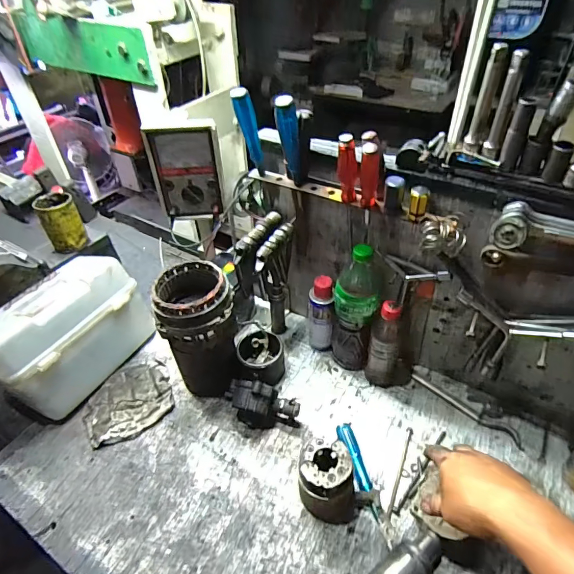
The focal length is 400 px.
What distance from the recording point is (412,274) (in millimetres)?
620

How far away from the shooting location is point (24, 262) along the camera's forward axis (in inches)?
31.54

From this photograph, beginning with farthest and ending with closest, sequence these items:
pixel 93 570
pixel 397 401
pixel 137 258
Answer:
1. pixel 137 258
2. pixel 397 401
3. pixel 93 570

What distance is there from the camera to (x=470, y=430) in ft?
2.22

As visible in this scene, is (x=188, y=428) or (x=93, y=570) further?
(x=188, y=428)

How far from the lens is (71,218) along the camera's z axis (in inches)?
33.83

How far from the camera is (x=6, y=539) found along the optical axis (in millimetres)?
1306

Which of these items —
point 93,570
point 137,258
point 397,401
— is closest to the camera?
point 93,570

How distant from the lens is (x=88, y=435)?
0.70m

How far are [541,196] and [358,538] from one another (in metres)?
0.52

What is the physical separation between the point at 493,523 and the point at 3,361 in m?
0.69

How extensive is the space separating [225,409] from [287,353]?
170 mm

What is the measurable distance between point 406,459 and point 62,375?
0.60 metres

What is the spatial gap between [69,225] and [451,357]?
825mm

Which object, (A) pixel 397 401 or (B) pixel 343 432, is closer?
(B) pixel 343 432

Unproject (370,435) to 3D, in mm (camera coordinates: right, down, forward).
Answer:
(142, 254, 675)

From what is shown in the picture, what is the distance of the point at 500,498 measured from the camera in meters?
0.38

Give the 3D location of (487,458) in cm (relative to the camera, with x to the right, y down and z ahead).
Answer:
(22.9, 19.6, 45.2)

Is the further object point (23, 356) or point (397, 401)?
point (397, 401)

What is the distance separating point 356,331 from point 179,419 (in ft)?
1.17

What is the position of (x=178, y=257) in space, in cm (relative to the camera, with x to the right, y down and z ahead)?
(-30.7, -8.4, 111.4)

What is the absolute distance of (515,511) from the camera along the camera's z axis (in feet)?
1.19

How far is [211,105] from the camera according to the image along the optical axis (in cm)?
108.5
